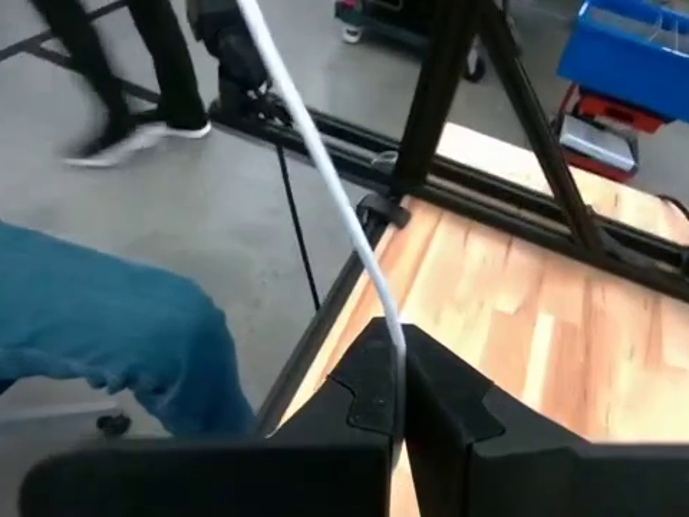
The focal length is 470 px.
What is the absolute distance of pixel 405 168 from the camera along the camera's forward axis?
1.771ft

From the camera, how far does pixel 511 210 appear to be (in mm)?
559

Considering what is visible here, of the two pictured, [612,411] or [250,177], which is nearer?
[612,411]

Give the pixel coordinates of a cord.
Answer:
(326, 170)

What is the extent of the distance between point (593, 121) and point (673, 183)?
449mm

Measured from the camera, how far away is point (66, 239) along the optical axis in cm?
138.3

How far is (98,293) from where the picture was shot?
0.518 m

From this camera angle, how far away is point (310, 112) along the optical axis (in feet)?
2.041

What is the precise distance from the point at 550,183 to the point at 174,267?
114.1 centimetres

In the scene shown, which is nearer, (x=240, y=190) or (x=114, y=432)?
(x=114, y=432)

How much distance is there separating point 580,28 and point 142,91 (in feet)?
5.475

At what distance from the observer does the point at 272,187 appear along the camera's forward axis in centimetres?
162.8

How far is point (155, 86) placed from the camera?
6.312ft

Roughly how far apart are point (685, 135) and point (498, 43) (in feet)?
7.812

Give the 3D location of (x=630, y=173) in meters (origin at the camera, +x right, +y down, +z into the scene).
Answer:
(1.139, -0.340, 1.818)

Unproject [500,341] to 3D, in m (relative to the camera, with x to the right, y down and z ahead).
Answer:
(0.152, 0.081, 0.450)

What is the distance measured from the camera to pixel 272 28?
2.318 meters

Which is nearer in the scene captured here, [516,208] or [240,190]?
[516,208]
